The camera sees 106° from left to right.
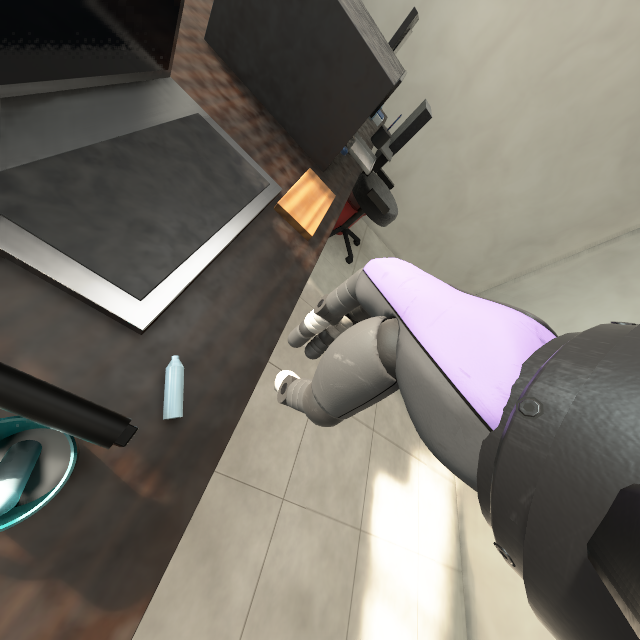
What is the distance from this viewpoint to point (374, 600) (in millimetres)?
1348

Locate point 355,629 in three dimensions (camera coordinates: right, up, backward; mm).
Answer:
(182, -1587, -1229)

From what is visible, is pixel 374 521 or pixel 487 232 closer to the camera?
pixel 374 521

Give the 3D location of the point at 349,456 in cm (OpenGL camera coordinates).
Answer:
(19.7, -91.2, -160.1)

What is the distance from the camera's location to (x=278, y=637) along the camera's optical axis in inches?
40.22

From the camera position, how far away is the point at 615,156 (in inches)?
82.50

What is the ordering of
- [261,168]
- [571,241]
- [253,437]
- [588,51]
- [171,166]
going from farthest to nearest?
[571,241] > [588,51] > [253,437] > [261,168] > [171,166]

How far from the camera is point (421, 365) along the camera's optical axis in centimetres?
6.4

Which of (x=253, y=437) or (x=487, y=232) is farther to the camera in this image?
(x=487, y=232)

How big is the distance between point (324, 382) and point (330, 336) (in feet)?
0.282

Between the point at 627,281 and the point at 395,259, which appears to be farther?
the point at 627,281

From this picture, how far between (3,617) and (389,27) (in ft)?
10.600

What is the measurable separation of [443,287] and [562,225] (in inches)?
145.66

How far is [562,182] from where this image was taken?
2.315 m

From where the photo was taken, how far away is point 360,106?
766mm

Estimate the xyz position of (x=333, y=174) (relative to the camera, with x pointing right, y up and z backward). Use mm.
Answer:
(56, 608, -1002)

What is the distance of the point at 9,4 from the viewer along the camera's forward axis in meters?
0.282

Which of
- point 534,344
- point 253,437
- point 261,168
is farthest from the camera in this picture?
point 253,437

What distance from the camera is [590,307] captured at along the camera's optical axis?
2306 millimetres

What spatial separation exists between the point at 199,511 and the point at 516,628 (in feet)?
7.237

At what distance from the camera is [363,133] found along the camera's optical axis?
1496 millimetres

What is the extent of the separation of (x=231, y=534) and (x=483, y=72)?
3.541m

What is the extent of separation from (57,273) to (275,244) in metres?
0.409
